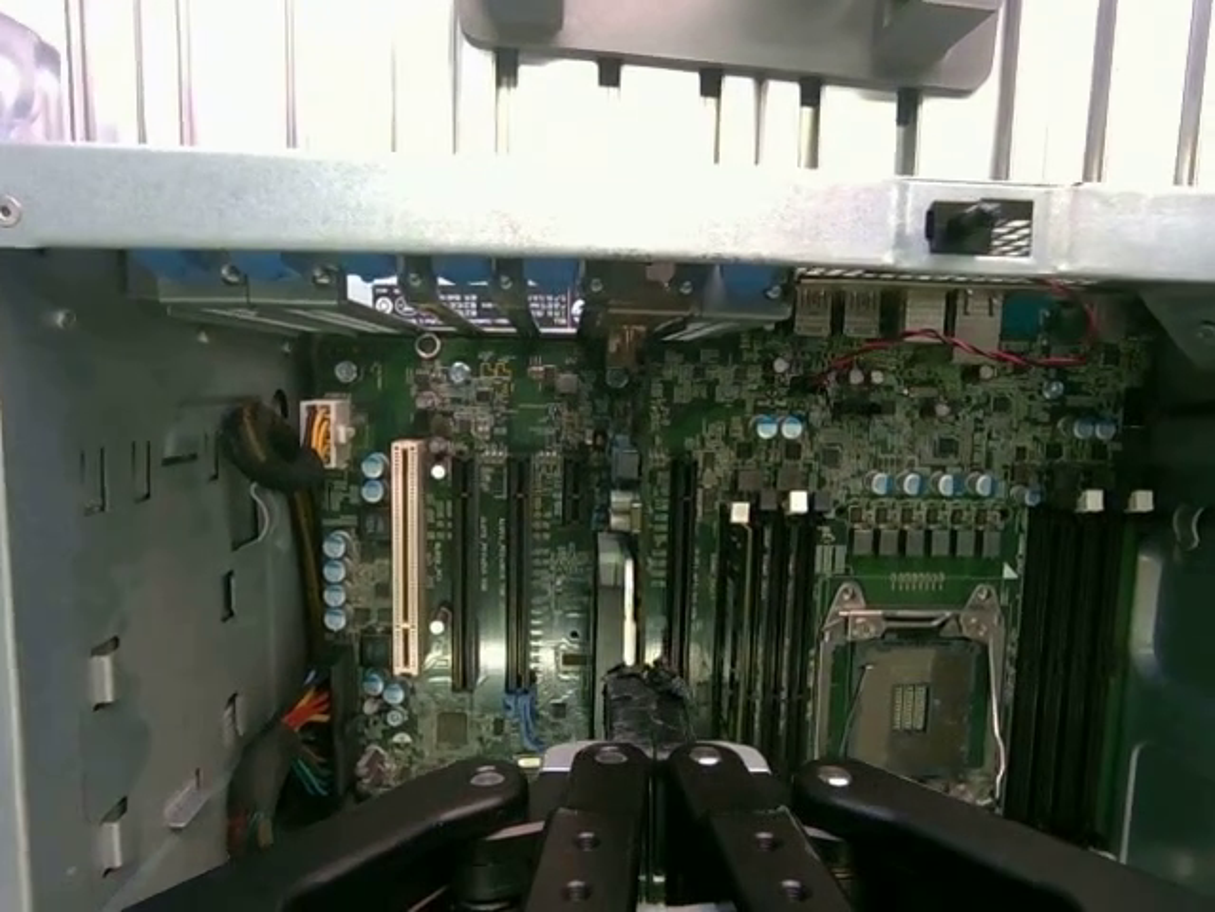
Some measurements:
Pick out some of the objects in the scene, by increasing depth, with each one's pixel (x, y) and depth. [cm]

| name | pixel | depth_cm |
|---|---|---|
| gray plastic part | [131, 620] | 17.3 |
| black cable bundle | [255, 437] | 21.3 |
| black cable bundle | [283, 779] | 24.8 |
| red wire | [314, 705] | 25.4 |
| gray plastic part | [936, 46] | 28.2 |
| blue cable | [521, 705] | 28.6 |
| gray plastic part | [915, 540] | 28.6 |
| gray plastic part | [889, 538] | 28.7 |
| gray plastic part | [940, 540] | 28.7 |
| gray plastic part | [862, 540] | 28.8 |
| gray plastic part | [965, 540] | 28.8 |
| green motherboard | [821, 527] | 28.8 |

